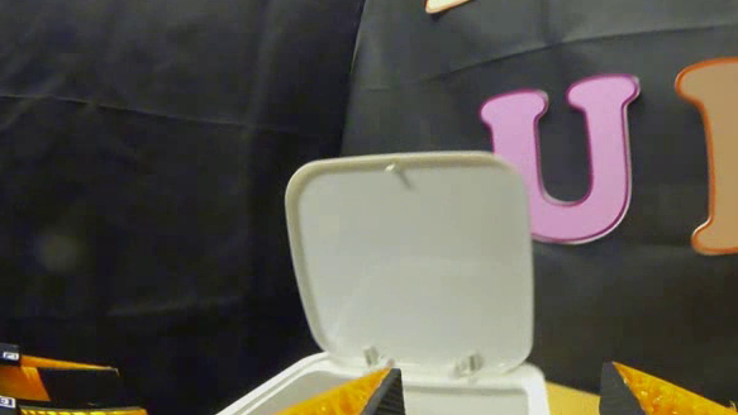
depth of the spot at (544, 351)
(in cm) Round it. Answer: Roughly 71 centimeters from the viewpoint.
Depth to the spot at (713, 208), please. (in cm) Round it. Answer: Estimated at 47 centimeters.
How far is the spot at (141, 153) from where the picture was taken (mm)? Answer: The spot at (141, 153) sits about 1086 millimeters away.
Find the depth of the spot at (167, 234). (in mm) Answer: Maybe 1031 millimeters.
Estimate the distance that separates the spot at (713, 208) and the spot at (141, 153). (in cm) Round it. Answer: They're about 136 centimeters apart.
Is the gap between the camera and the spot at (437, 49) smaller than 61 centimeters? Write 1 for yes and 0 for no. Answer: 0
